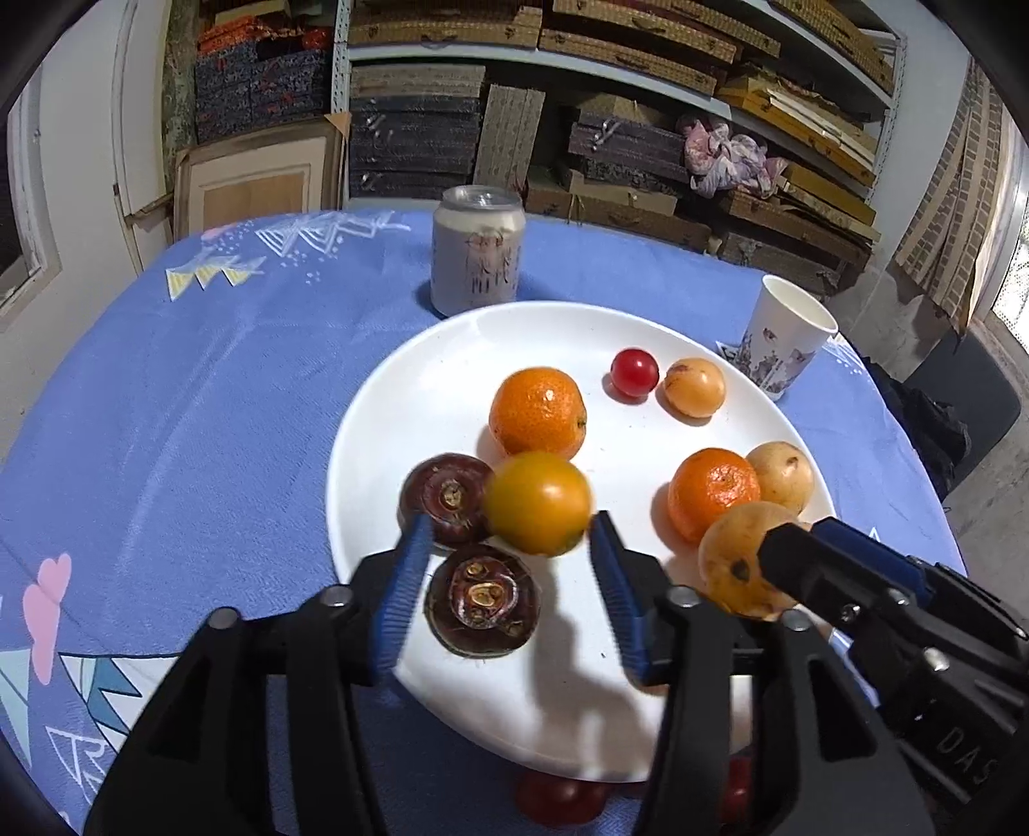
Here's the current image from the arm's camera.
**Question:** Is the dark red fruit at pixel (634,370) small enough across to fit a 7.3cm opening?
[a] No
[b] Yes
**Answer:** [b] Yes

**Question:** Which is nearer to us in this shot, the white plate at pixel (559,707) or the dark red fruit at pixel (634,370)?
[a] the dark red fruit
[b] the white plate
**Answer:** [b] the white plate

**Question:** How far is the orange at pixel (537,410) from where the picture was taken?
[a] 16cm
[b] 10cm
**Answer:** [a] 16cm

